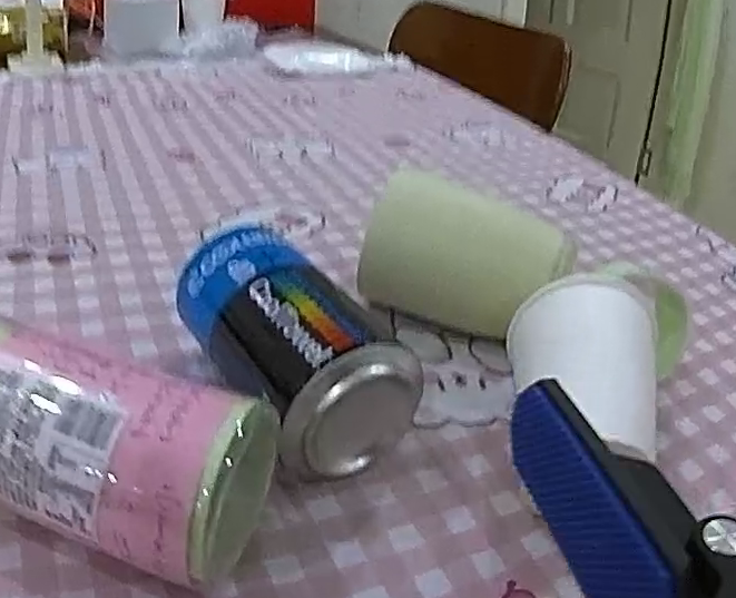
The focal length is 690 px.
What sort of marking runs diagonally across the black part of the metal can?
Rainbow-coloured stripes
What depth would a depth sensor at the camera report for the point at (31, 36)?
Roughly 76.3cm
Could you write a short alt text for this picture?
A can, cups and a pink-labelled container lie on a checked tablecloth as a robot gripper reaches in.
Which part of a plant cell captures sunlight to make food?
The chloroplast
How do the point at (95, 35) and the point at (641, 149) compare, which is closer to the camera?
The point at (95, 35)
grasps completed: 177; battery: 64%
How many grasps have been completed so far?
177 grasps have been completed so far.
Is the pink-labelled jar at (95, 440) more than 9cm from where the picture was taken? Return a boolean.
True
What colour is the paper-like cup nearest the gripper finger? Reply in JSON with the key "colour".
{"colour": "white"}
